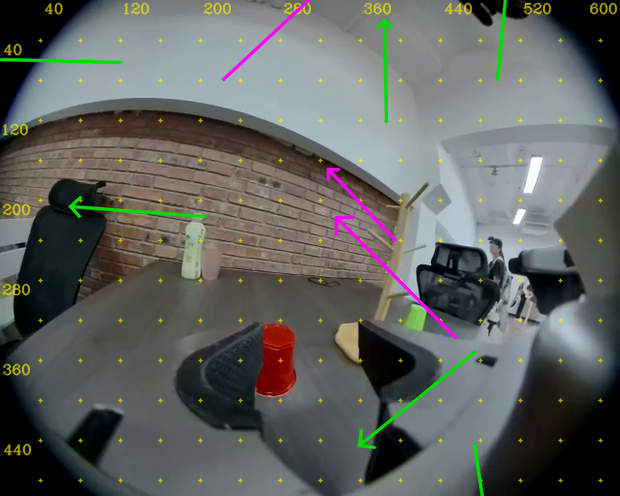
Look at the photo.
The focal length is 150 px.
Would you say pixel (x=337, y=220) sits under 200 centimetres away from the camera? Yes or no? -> Yes
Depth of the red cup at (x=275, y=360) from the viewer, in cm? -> Approx. 14.6 centimetres
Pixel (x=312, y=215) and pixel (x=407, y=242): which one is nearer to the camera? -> Pixel (x=312, y=215)
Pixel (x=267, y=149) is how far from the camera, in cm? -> Approx. 64.2 centimetres
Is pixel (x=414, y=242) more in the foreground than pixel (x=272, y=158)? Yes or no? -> No
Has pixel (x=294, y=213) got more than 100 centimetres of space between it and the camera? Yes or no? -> No
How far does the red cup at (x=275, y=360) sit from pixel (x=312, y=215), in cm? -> Approx. 72.8 centimetres
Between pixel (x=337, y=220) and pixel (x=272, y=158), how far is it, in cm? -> Approx. 50.7 centimetres
